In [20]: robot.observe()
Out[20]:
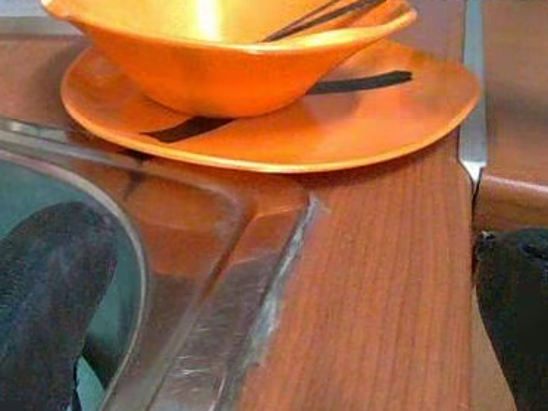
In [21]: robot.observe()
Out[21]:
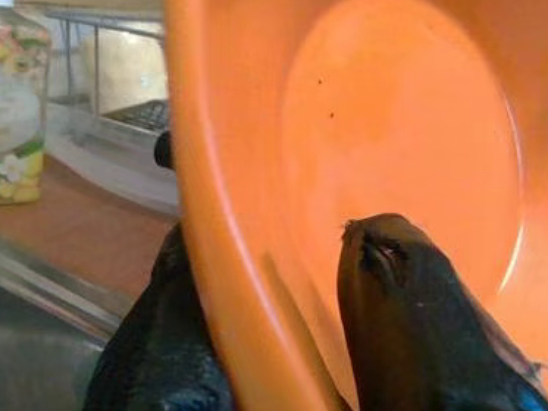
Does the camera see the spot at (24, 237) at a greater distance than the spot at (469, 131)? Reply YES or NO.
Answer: YES
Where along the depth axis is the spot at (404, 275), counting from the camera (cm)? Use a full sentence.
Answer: The spot at (404, 275) has a depth from the camera of 7.4 centimeters.
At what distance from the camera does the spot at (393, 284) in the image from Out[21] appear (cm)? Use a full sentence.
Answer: The distance between the lens and the spot at (393, 284) in the image from Out[21] is 7.4 centimeters.
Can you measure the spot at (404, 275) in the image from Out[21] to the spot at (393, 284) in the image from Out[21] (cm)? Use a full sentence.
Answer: The direct distance between the spot at (404, 275) in the image from Out[21] and the spot at (393, 284) in the image from Out[21] works out to 0.2 centimeters.
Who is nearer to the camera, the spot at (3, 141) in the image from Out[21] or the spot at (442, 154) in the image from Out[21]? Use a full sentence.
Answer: Checking the spot at (3, 141) in the image from Out[21] against the spot at (442, 154) in the image from Out[21], the one with less depth is the spot at (442, 154) in the image from Out[21].
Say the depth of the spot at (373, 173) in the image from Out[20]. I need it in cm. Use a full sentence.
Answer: The spot at (373, 173) in the image from Out[20] sits 28.5 centimeters from the camera.
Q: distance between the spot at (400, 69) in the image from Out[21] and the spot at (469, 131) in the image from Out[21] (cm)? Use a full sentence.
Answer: The spot at (469, 131) in the image from Out[21] lies at a distance from the spot at (400, 69) in the image from Out[21] of about 2.6 centimeters.
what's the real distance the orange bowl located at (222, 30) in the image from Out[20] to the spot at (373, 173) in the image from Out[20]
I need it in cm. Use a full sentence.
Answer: Measured in 3D, the distance from the orange bowl located at (222, 30) in the image from Out[20] to the spot at (373, 173) in the image from Out[20] is 15.0 centimeters.
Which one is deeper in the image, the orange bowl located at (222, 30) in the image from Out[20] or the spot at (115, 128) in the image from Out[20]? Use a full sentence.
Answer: Comparing how far the spot at (115, 128) in the image from Out[20] and the orange bowl located at (222, 30) in the image from Out[20] are from the camera, the farther is the orange bowl located at (222, 30) in the image from Out[20].
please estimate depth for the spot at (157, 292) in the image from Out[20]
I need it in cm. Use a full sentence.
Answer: The distance between the lens and the spot at (157, 292) in the image from Out[20] is 20.7 centimeters.
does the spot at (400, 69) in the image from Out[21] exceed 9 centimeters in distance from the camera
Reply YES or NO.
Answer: YES
